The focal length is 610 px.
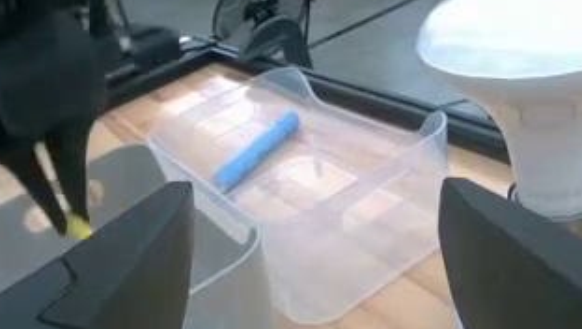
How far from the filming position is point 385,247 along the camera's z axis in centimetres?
36.2

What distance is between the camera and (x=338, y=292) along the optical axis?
1.163 feet

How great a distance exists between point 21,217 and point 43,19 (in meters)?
0.201

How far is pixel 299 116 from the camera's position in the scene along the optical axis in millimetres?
579

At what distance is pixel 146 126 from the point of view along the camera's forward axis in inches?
27.64

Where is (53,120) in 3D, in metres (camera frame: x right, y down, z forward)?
(-0.112, -0.021, 0.278)

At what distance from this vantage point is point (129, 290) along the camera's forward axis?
0.070 m

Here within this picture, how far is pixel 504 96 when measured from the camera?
22.8cm

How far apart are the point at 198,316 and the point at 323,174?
241 mm

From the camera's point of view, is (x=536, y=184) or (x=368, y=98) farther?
(x=368, y=98)

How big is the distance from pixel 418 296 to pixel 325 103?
301 mm

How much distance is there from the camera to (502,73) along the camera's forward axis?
22.2cm

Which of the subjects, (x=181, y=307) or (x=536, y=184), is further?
(x=536, y=184)

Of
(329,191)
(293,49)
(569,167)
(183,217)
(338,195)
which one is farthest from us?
(293,49)

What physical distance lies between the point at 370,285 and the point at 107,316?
313mm

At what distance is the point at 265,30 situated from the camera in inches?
29.88

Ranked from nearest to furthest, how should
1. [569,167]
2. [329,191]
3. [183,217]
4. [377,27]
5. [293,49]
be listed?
[183,217] < [569,167] < [329,191] < [293,49] < [377,27]

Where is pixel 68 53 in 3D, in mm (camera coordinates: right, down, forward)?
(-101, -50, 265)

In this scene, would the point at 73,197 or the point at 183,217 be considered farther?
the point at 73,197

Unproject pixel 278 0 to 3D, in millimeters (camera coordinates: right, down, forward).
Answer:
(-69, -917, 3322)

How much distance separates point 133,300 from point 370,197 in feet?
0.904

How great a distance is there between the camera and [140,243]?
79 mm

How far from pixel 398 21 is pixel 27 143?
9.162 ft
